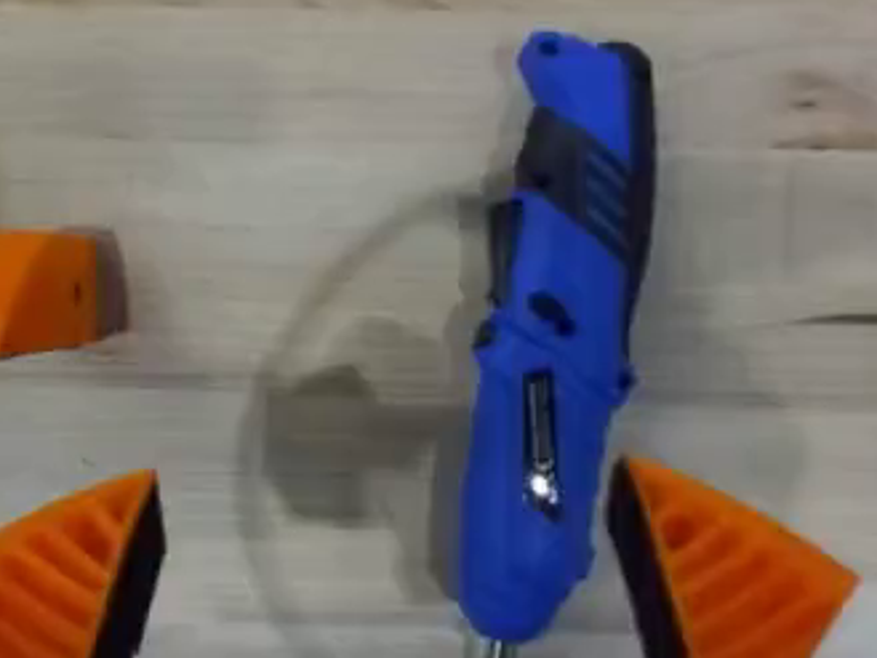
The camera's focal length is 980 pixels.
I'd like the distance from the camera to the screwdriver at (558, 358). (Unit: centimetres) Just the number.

31.8

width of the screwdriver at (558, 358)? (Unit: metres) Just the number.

0.053

